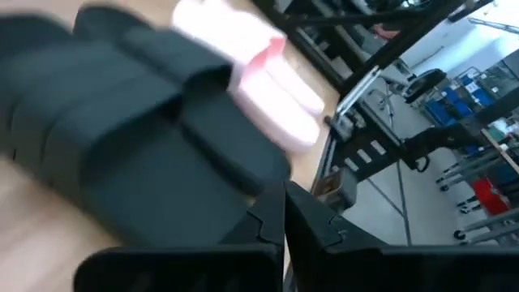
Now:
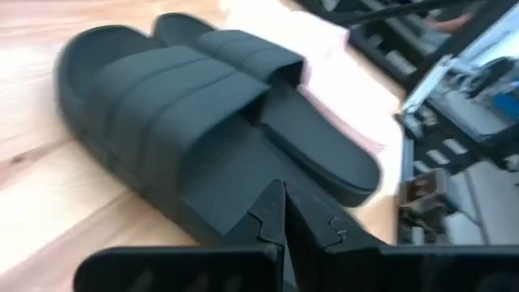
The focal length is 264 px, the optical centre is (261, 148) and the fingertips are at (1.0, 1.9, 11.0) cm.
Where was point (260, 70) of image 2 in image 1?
[181, 73]
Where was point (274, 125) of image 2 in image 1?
[194, 124]
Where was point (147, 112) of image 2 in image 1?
[50, 110]
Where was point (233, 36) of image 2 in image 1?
[158, 36]
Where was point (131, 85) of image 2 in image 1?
[34, 83]
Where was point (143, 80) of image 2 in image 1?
[50, 78]
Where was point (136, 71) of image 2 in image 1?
[43, 68]
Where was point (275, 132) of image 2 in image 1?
[193, 130]
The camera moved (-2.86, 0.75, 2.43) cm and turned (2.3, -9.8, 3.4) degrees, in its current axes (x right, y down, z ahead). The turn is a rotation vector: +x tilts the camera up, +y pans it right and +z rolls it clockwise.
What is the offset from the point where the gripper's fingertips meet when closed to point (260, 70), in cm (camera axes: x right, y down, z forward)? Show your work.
In image 1: (181, 73)
Lens distortion: small
Without the rotation = (181, 73) rotated by (-2.3, 9.8, -3.4) degrees = (225, 90)
Shift in x = 225 - 260 = -35 px
Pixels from centre = 225 - 261 = -36 px
Depth = (focal length * move right - pixels from centre * move ahead) / shift = (264 * (-2.86) - (-36) * 2.43) / (-35) = (-755.04 - (-87.48)) / (-35) = -667.56 / (-35) = 19.1 cm
Right of the camera = (x - centre x) * depth / focal length = (260 - 261) * 19.1 / 264 = -0.1 cm
Down from the camera = (y - centre y) * depth / focal length = (70 - 148) * 19.1 / 264 = -5.6 cm
Offset = (right, down, depth) - fingertips = (-0.1, -5.6, 19.1) - (1.0, 1.9, 11.0) = (-1.1, -7.5, 8.1) cm
Between the fingers? no
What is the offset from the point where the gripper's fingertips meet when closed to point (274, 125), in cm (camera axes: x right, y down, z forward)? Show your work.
In image 1: (194, 124)
Lens distortion: small
Without the rotation = (194, 124) rotated by (-2.3, 9.8, -3.4) degrees = (240, 138)
Shift in x = 240 - 274 = -34 px
Pixels from centre = 240 - 261 = -21 px
Depth = (focal length * move right - pixels from centre * move ahead) / shift = (264 * (-2.86) - (-21) * 2.43) / (-34) = (-755.04 - (-51.03)) / (-34) = -704.01 / (-34) = 20.7 cm
Right of the camera = (x - centre x) * depth / focal length = (274 - 261) * 20.7 / 264 = 1.0 cm
Down from the camera = (y - centre y) * depth / focal length = (125 - 148) * 20.7 / 264 = -1.8 cm
Offset = (right, down, depth) - fingertips = (1.0, -1.8, 20.7) - (1.0, 1.9, 11.0) = (0.0, -3.7, 9.7) cm
Between the fingers? no
